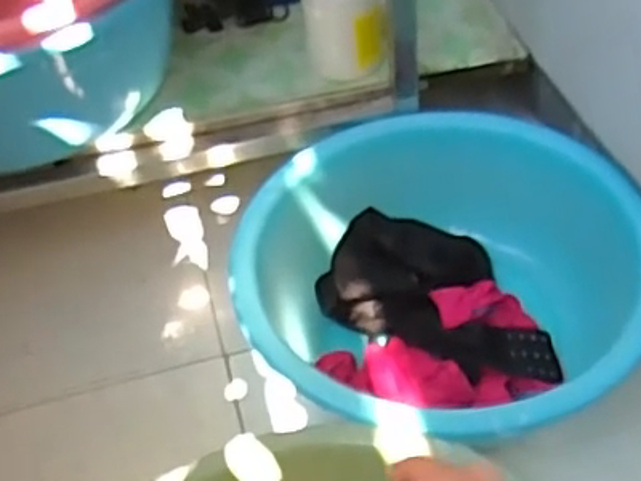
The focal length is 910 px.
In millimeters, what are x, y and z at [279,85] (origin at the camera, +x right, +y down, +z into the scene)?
(-43, -163, 958)

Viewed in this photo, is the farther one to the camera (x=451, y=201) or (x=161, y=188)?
(x=161, y=188)

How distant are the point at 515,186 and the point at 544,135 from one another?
0.192 feet

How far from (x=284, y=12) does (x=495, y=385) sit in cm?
49.1

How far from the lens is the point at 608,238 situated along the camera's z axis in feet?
2.715

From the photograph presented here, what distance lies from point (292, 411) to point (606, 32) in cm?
44.4

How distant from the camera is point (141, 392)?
89.4 cm

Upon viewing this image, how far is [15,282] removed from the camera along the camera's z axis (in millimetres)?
1023

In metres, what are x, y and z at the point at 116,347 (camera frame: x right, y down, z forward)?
(-0.211, 0.110, 0.941)

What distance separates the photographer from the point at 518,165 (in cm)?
86.8

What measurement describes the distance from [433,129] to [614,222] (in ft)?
0.638

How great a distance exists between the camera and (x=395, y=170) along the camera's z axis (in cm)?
91.5

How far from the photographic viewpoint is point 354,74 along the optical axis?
93.4 cm

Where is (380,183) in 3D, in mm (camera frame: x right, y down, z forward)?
(61, -58, 920)

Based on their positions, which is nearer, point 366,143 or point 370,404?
point 370,404

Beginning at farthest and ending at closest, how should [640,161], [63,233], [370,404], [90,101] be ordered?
[63,233] > [90,101] > [640,161] > [370,404]

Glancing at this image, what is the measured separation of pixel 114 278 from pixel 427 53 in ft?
1.377

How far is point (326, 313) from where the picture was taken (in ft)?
2.982

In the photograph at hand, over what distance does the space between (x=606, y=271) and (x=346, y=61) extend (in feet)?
1.085

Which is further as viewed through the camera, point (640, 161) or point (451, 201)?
point (451, 201)

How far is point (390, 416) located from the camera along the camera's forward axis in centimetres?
69.3

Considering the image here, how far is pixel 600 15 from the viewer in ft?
2.571

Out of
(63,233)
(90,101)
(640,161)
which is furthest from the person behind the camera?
(63,233)
